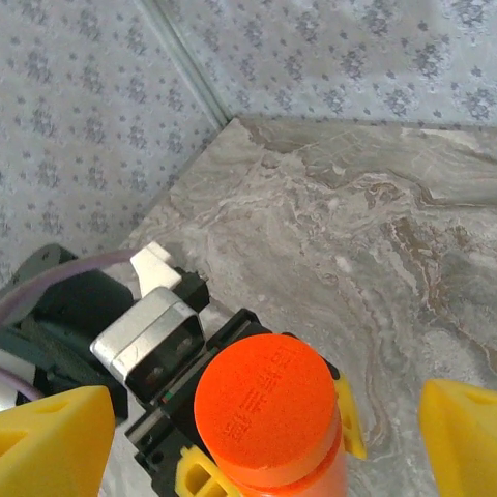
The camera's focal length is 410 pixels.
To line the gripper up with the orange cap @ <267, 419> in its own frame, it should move 0.1 cm right and 2.8 cm down.
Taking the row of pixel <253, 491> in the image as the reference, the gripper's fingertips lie above it.
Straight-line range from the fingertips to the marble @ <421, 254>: 41.5 cm.
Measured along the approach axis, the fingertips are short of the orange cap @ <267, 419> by 2.0 cm.
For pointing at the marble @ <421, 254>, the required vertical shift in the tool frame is down.
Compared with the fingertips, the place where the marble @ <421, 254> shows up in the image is higher.
